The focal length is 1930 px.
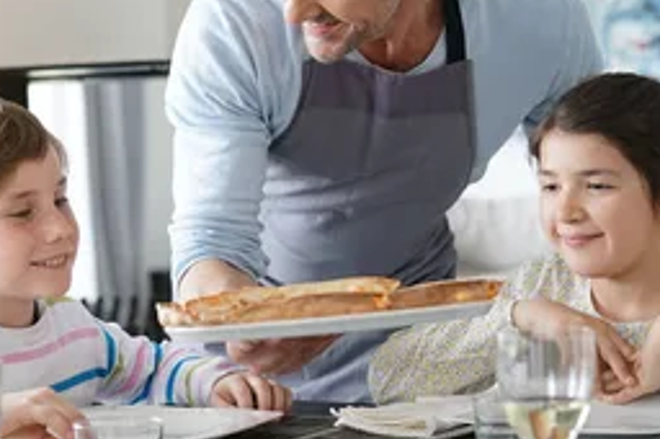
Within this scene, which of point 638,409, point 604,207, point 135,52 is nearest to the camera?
point 638,409

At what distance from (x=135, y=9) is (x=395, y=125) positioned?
113 centimetres

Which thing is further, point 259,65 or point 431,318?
point 259,65

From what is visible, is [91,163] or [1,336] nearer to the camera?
[1,336]

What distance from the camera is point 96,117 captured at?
378 cm

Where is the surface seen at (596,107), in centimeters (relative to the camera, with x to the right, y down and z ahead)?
(34, -15, 254)

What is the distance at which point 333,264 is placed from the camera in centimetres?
280

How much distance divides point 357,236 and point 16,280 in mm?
572

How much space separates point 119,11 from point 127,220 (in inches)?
16.2

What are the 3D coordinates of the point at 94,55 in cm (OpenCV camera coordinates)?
(-46, -32, 379)

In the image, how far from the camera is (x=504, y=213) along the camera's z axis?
771cm

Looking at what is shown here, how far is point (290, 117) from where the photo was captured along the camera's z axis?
2709mm

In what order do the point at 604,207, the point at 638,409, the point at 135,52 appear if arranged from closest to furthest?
the point at 638,409 < the point at 604,207 < the point at 135,52

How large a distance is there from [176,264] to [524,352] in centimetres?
110

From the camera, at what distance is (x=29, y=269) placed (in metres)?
2.42

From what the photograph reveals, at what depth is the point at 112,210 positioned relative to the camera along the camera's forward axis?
3.81 m

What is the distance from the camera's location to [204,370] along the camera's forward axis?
2429mm

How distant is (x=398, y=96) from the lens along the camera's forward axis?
2735 mm

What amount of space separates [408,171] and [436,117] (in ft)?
0.29

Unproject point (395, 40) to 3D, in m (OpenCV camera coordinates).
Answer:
(0.09, -0.26, 2.77)

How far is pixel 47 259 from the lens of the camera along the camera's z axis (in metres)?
2.43

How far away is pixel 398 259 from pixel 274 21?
1.36 feet

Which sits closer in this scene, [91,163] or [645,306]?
[645,306]
